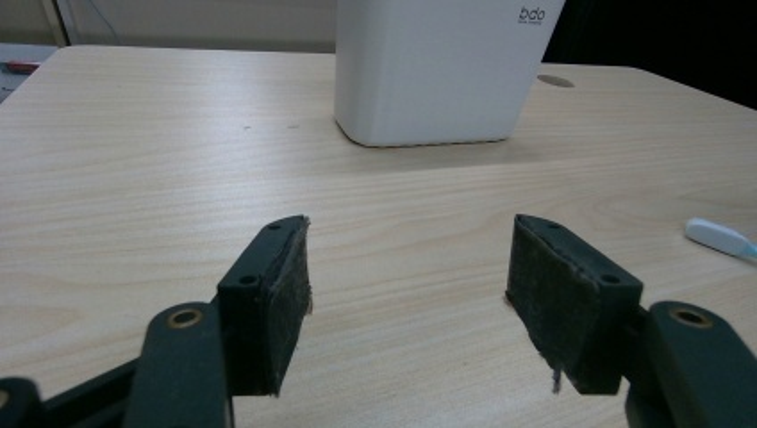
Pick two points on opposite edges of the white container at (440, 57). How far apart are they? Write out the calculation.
Actual span ≈ 14.5 cm
Opposite edges: (336, 73), (536, 73)
Span in the image = 536 - 336 = 200 px
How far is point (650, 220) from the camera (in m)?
0.250
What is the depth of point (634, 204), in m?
0.264
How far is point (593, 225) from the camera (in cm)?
23.5
